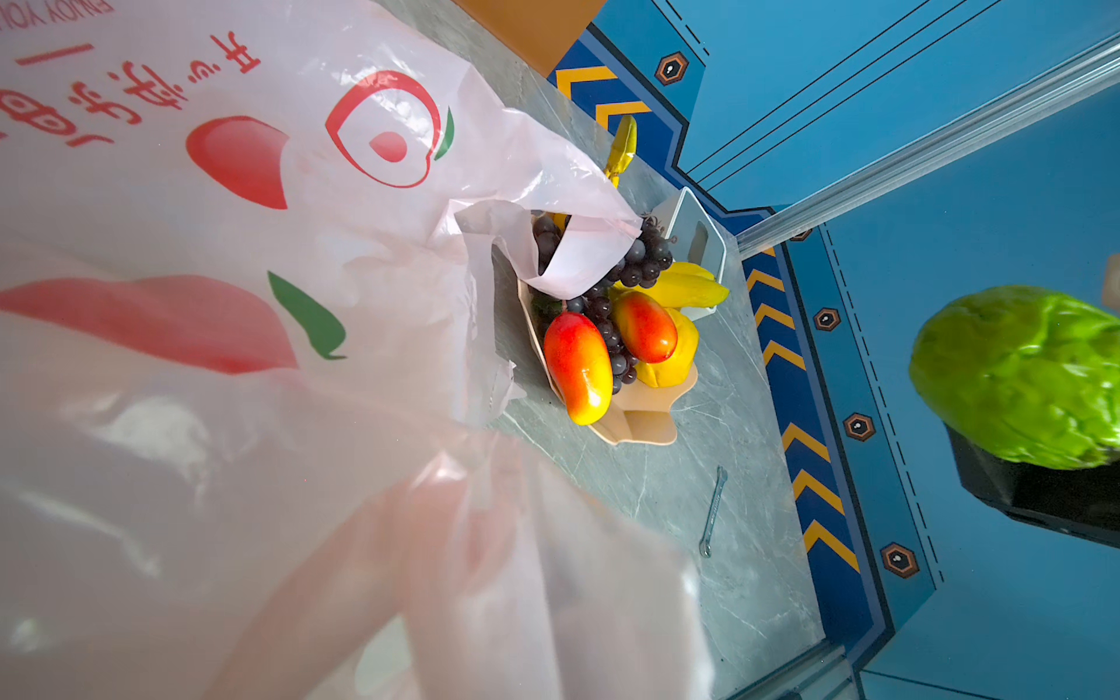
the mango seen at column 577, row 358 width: 4.6 cm
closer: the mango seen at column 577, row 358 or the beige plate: the mango
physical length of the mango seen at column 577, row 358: 7.9 cm
